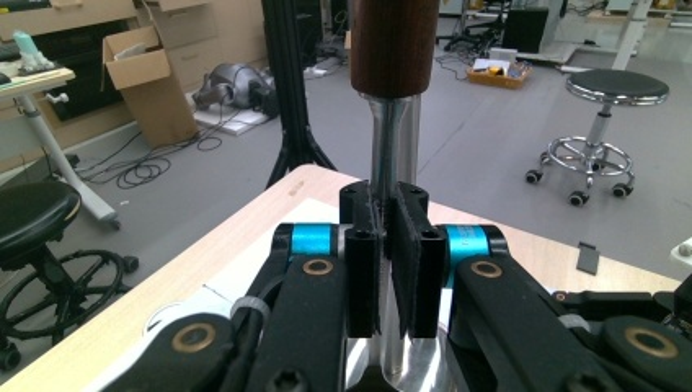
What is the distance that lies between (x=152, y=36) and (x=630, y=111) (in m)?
2.920

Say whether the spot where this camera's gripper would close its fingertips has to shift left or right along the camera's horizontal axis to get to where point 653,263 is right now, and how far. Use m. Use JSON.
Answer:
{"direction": "right", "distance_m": 1.048}

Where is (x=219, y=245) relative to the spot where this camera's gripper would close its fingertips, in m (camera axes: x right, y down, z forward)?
(-0.181, 0.060, 0.366)

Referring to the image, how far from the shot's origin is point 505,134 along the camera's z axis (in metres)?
1.988

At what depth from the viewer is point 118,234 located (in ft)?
4.771

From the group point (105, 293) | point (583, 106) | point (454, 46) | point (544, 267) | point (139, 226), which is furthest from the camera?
point (454, 46)

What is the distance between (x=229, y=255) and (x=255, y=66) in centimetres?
284.5

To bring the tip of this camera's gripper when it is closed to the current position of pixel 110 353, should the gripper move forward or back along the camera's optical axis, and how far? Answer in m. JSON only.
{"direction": "forward", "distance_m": 0.245}

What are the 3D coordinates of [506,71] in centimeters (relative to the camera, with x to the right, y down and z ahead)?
(116.2, -90.6, 255.5)

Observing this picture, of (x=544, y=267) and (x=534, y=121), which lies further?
(x=534, y=121)

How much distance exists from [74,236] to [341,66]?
240.2cm

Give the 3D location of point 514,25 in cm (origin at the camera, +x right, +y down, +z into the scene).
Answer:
(138.7, -140.6, 289.6)

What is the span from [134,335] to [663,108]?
2.891m

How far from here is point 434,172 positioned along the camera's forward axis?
1727 mm

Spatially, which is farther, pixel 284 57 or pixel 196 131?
pixel 196 131

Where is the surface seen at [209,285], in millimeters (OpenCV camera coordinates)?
(-157, 102, 407)

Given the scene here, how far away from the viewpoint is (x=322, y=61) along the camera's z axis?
3275mm

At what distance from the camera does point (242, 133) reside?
7.029 ft

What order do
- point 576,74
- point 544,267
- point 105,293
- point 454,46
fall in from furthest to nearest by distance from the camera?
1. point 454,46
2. point 576,74
3. point 105,293
4. point 544,267

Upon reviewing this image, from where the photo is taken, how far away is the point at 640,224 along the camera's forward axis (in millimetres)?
1360

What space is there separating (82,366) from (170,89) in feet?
6.052

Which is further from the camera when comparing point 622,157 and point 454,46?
point 454,46

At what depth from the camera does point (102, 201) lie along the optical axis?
1.517 metres

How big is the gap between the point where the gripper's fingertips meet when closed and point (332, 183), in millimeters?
475

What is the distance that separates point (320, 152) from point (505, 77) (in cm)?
176.8

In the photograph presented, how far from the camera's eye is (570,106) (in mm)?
2246

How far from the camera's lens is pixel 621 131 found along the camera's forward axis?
1959mm
